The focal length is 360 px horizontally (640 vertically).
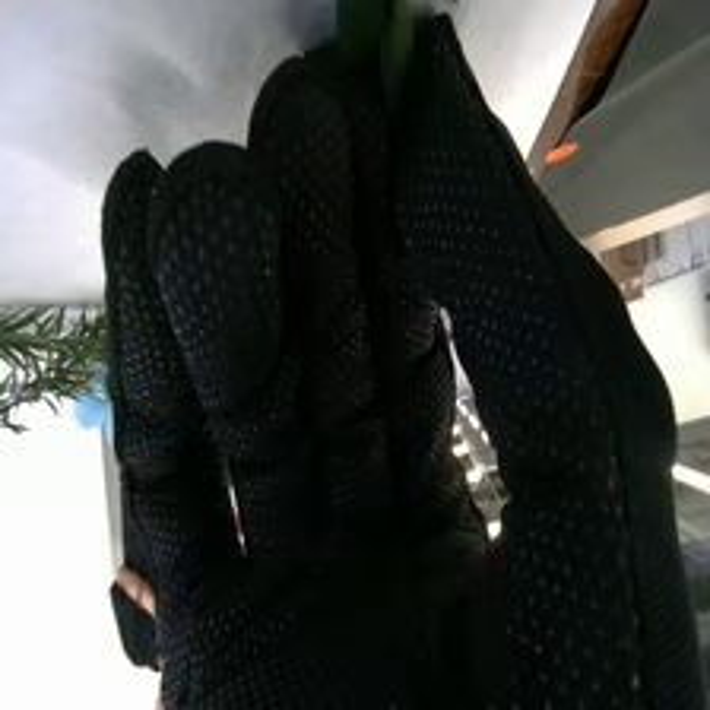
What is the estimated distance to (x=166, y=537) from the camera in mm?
88

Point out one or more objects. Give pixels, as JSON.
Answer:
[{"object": "green stem", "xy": [362, 30]}]
